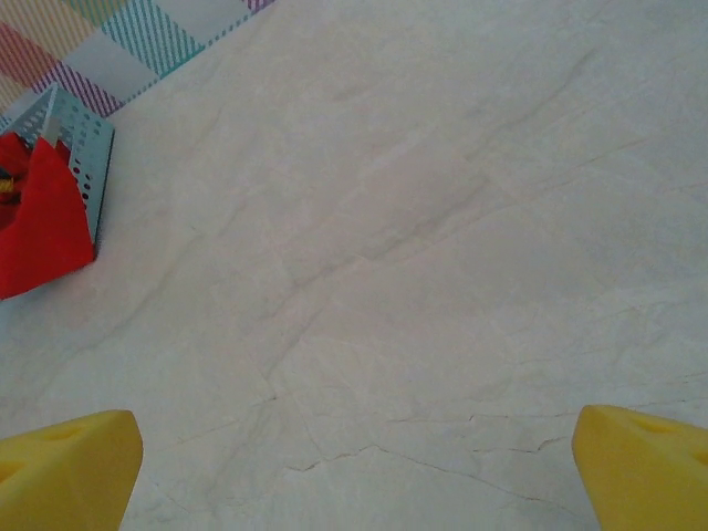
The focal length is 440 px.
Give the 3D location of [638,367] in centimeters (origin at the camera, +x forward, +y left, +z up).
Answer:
(19.4, -13.1, -4.5)

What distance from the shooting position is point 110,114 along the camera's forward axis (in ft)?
2.180

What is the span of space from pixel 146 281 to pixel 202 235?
0.279 ft

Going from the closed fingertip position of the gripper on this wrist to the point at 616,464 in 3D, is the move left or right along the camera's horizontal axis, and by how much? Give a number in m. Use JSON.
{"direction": "right", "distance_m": 0.048}

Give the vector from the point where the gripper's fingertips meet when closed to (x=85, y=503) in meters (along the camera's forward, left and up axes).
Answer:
(-0.016, 0.049, -0.007)

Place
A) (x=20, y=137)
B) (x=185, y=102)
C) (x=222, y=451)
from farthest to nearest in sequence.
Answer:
(x=20, y=137) → (x=185, y=102) → (x=222, y=451)

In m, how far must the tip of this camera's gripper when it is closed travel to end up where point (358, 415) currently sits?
0.177

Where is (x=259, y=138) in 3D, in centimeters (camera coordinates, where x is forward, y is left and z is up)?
(40.7, 8.4, 12.0)

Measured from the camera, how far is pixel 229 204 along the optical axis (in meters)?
0.399

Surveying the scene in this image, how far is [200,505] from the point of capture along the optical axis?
1.001 ft

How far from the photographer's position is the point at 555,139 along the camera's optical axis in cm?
24.9

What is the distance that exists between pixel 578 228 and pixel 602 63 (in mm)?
103

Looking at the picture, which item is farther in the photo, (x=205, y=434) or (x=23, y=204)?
(x=23, y=204)

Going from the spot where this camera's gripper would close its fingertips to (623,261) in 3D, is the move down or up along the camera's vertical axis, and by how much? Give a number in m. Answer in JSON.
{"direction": "up", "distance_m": 0.038}

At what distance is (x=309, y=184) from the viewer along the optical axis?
1.147ft

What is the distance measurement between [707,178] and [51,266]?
58.4 cm

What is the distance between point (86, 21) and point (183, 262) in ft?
1.166

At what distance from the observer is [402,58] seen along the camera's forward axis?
338mm

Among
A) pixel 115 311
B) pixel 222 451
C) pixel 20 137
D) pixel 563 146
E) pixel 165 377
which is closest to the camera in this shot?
pixel 563 146

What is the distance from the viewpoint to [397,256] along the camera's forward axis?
283mm

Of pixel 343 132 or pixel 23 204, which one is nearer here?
pixel 343 132

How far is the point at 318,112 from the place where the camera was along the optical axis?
0.372 m

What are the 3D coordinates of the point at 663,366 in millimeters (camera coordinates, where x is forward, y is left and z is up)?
(190, -139, -44)

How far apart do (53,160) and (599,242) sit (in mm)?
536

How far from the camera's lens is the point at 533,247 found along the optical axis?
0.237 metres

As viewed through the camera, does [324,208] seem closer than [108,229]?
Yes

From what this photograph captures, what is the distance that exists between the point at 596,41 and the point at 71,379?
543mm
